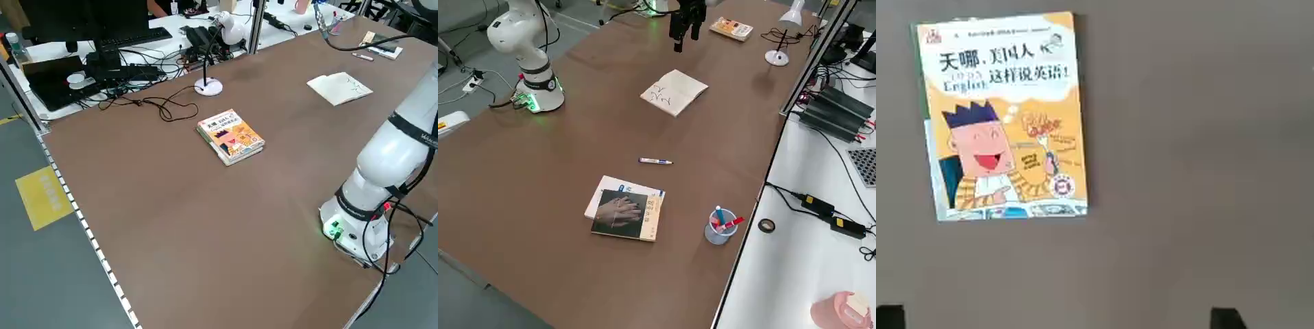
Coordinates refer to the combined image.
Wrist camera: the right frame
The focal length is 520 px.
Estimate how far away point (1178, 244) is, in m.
0.656
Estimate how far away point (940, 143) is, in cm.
60.6
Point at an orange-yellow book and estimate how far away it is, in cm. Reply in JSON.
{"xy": [1003, 117], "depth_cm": 59.3}
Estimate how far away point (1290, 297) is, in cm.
67.0
